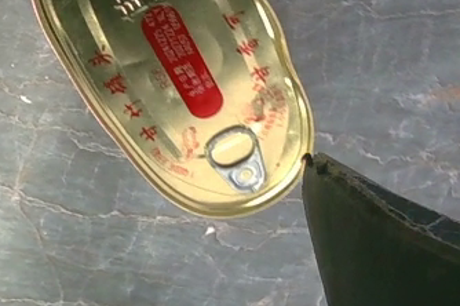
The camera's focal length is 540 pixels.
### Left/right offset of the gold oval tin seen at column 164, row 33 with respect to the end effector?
0.006 m right

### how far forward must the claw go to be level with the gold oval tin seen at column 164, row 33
0.056 m

